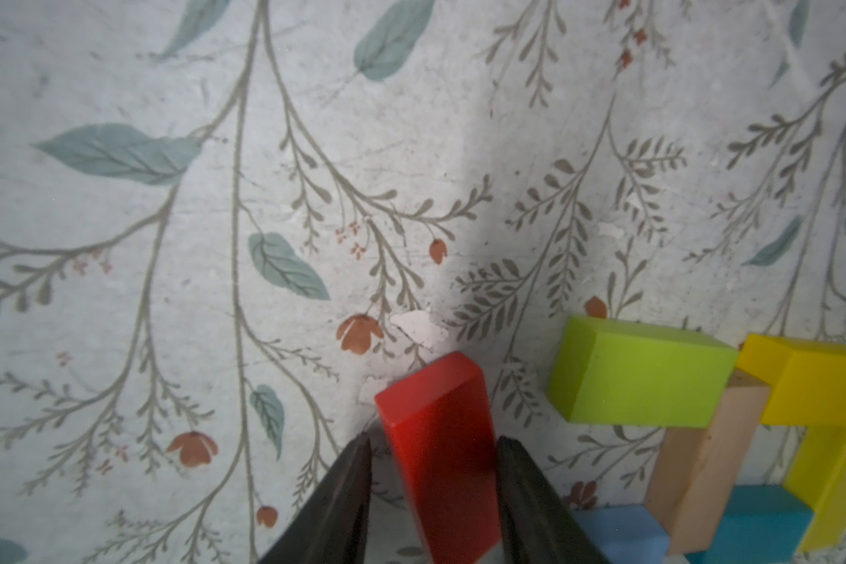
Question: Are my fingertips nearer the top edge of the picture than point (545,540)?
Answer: Yes.

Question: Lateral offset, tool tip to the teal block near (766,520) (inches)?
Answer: 5.8 to the right

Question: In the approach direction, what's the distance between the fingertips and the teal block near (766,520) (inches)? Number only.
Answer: 0.8

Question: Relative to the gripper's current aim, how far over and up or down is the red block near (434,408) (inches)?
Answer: 0.1 to the left and 0.8 up

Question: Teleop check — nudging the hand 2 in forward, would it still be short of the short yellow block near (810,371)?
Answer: No.

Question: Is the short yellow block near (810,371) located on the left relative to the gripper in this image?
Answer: No.

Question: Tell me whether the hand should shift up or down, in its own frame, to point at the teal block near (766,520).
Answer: down

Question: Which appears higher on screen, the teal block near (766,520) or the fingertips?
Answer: The fingertips.

